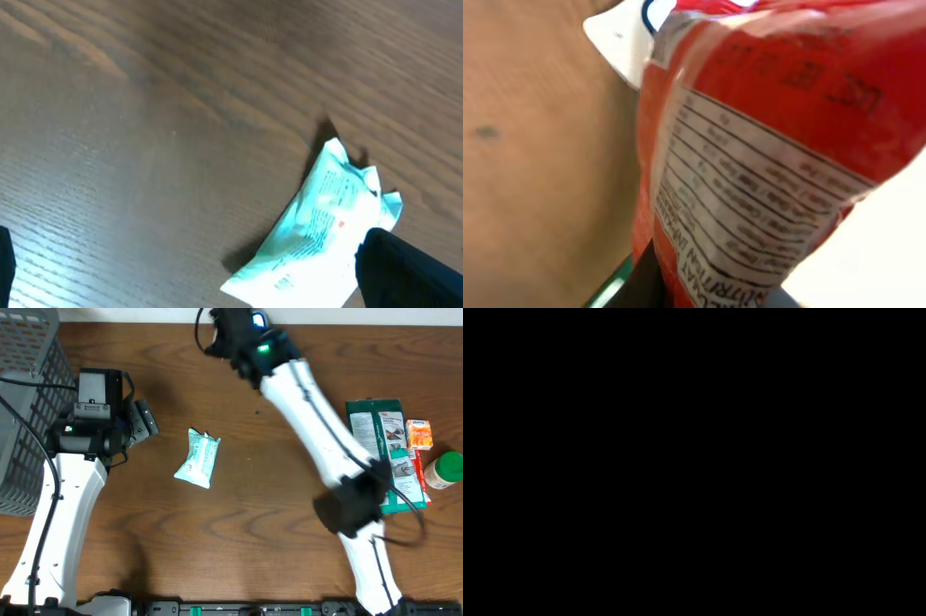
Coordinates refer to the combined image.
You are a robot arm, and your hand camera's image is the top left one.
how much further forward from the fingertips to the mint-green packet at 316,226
13.7 centimetres

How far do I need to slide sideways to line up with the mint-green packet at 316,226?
right by 9.0 centimetres

